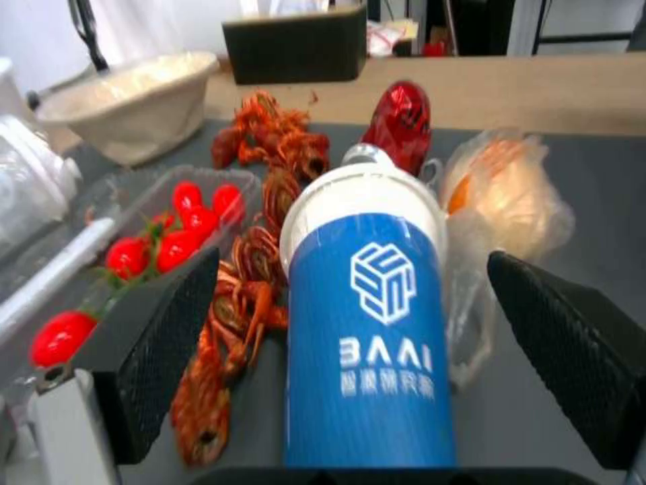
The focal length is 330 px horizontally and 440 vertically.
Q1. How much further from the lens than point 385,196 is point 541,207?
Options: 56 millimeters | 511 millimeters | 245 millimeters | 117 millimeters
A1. 56 millimeters

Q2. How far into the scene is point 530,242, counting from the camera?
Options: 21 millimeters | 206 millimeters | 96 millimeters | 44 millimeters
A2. 206 millimeters

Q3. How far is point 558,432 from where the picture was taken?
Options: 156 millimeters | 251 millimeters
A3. 156 millimeters

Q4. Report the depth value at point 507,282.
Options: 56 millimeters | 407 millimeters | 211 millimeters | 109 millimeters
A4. 109 millimeters

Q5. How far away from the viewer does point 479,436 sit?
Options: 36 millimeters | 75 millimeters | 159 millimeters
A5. 159 millimeters

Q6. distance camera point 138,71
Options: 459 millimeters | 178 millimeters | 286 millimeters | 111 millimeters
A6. 459 millimeters

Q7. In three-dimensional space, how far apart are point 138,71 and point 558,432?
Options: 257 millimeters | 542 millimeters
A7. 542 millimeters

